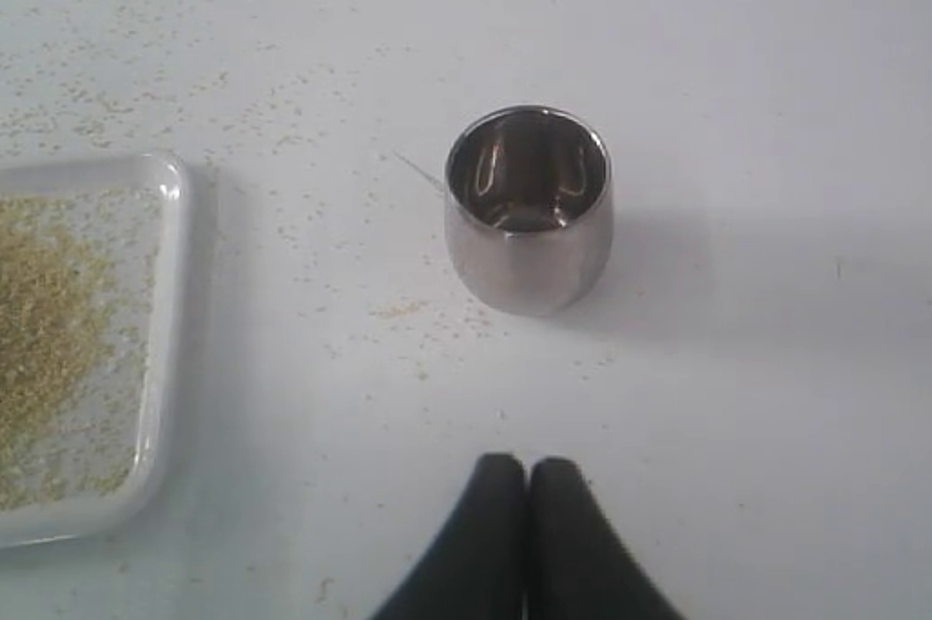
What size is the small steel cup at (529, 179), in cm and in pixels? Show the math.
True size ≈ 9.1 cm
Opposite edges: (529, 106), (529, 314)
Size in the image = 314 − 106 = 208 px
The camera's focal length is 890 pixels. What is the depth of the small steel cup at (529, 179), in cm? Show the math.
Depth = focal length × true size / size in the image = 890 × 9.1 / 208 = 38.9 cm
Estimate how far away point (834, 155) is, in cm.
45.9
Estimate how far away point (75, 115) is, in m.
0.492
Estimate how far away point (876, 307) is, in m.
0.412
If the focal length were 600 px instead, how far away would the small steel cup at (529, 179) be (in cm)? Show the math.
Depth = focal length × true size / size in the image = 600 × 9.1 / 208 = 26.2 cm
